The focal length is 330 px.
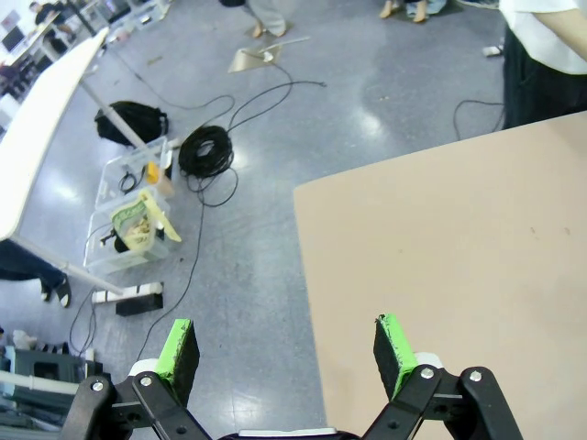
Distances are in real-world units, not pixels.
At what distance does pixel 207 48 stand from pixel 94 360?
245.4cm

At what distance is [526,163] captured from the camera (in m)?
0.399

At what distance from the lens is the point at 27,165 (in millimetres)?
1000

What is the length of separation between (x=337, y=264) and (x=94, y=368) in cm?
167.6

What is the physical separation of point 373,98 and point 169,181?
1.243 metres

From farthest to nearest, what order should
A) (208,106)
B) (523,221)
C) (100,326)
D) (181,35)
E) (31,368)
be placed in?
(181,35) > (208,106) > (100,326) > (31,368) > (523,221)

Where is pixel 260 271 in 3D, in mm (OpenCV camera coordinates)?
(-114, 199, 1466)

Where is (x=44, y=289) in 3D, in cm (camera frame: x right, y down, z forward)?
(-172.3, 44.3, 189.9)

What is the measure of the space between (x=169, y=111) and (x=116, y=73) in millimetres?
1354

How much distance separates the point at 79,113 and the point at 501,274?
12.082 feet

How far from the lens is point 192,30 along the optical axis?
106.93 inches

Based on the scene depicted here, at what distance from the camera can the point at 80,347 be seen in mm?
1606

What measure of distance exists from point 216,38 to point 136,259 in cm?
197.2

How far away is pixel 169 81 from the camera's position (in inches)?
94.41

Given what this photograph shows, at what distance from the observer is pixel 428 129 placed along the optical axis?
1.490m

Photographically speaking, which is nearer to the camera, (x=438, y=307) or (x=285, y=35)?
(x=438, y=307)

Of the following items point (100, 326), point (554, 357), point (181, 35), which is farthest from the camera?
point (181, 35)

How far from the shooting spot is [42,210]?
2.353 m

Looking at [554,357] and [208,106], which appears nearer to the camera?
[554,357]

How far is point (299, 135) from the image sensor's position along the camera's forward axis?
5.637 feet

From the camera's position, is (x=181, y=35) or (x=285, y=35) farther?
(x=181, y=35)

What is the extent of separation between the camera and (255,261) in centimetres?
149.4

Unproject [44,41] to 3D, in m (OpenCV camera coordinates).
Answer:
(-3.419, -2.619, 3.249)
